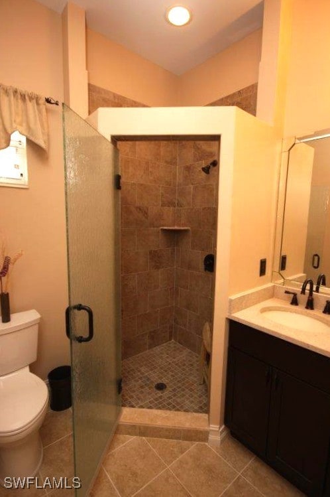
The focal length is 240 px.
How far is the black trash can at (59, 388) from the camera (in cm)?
193.4
